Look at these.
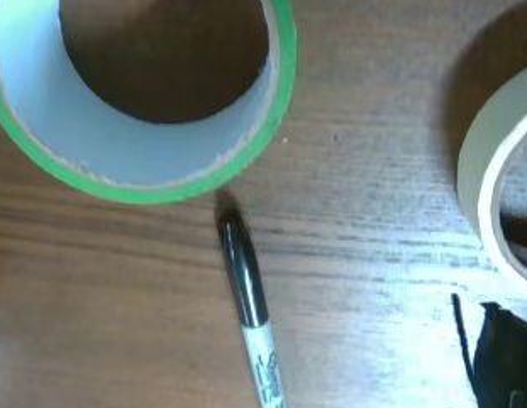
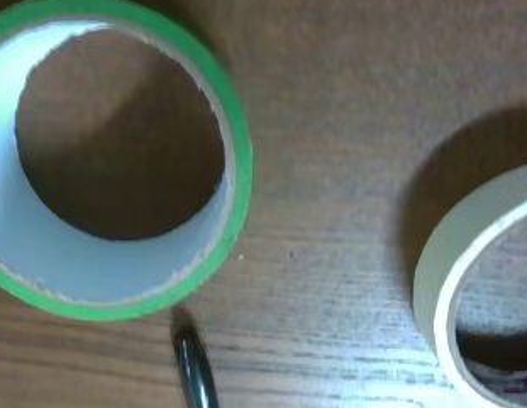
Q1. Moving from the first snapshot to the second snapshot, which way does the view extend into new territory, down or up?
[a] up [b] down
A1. a

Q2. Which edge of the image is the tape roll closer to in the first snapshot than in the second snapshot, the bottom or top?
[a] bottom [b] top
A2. b

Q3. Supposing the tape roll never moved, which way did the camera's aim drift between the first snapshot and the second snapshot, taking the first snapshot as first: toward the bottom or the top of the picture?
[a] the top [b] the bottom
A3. a

